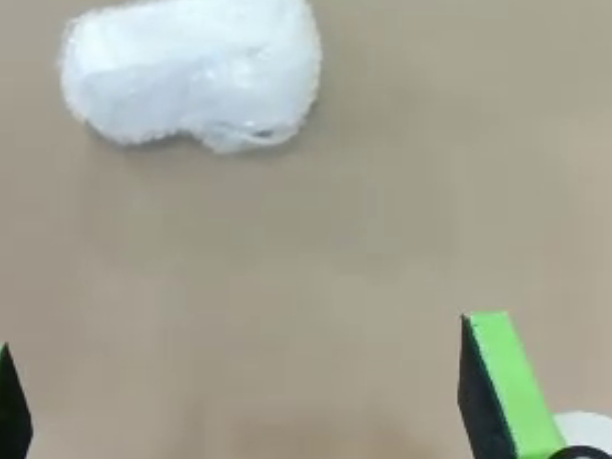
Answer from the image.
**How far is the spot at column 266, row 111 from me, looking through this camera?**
453 millimeters.

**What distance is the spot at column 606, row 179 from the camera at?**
487 millimeters.

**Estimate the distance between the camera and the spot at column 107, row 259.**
504 millimeters.

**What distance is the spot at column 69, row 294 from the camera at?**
501 millimeters.

